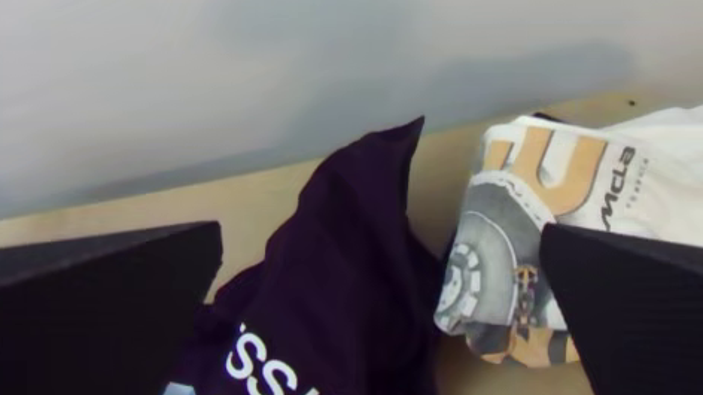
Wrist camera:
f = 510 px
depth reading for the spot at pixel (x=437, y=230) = 16.1 inches
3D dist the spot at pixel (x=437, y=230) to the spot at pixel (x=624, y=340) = 13.2 inches
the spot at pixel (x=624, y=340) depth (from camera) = 2.9 inches
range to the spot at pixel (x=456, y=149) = 17.6 inches
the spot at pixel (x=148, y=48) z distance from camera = 15.5 inches
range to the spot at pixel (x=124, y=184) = 20.3 inches
